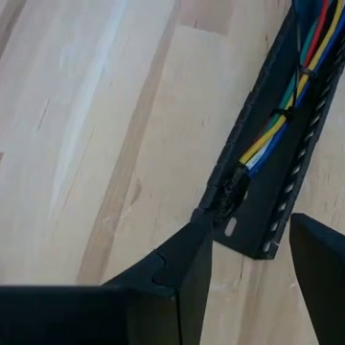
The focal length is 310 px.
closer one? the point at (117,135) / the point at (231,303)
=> The point at (231,303) is closer.
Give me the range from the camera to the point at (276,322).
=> That's 0.191m.
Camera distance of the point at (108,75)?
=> The point at (108,75) sits about 0.244m away.
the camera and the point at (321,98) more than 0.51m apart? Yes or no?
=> No
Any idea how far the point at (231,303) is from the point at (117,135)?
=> Around 0.139m, point to point.
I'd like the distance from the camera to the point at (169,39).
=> Maybe 0.255m.
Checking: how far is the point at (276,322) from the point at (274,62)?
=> About 0.196m.
